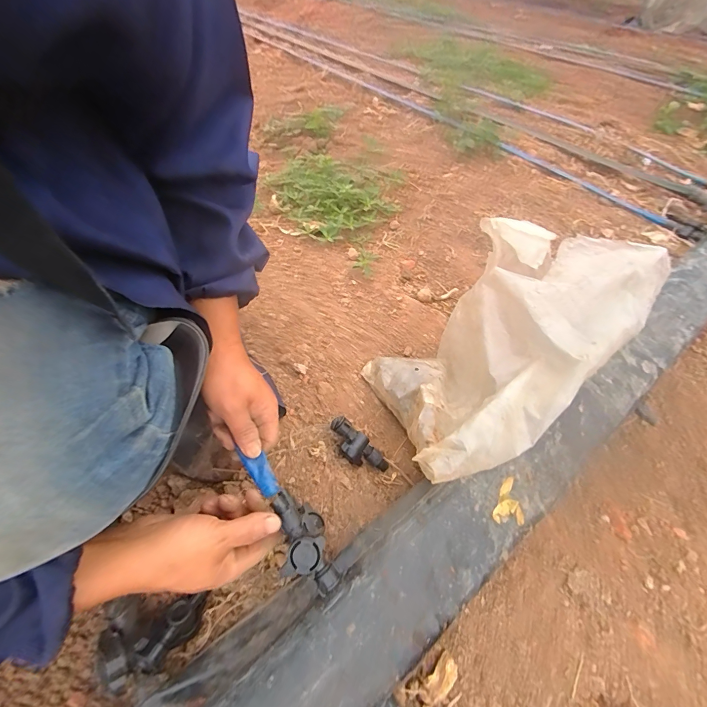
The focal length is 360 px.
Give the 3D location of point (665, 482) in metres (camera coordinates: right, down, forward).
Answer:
(0.491, 0.202, 0.572)

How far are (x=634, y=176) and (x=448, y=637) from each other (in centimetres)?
118.6

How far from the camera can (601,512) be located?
548mm

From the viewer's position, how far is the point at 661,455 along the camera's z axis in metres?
0.593

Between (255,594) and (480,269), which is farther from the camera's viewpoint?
(480,269)

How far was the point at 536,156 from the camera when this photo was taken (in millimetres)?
1018

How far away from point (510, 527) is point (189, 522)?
0.312 m

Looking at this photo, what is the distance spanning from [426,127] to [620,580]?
1.244m

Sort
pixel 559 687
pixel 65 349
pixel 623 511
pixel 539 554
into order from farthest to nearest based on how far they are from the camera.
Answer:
1. pixel 623 511
2. pixel 539 554
3. pixel 559 687
4. pixel 65 349

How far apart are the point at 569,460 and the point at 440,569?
0.204m

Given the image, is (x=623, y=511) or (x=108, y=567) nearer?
(x=108, y=567)

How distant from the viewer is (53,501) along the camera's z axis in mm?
150

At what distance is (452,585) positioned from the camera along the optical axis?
1.126ft

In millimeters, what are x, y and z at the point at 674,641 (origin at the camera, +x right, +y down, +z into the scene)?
(388, 348, 440)

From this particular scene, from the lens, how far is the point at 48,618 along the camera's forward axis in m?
0.227

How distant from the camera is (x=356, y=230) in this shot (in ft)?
3.182

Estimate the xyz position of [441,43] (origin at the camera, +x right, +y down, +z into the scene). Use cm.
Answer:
(41.0, -144.3, 169.4)

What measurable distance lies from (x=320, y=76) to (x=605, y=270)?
1.512m

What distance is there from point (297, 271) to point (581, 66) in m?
2.111

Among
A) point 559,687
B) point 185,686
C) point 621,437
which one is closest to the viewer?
point 185,686

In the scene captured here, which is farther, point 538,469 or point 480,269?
point 480,269

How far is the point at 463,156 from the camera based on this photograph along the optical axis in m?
1.037

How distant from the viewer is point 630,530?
531mm
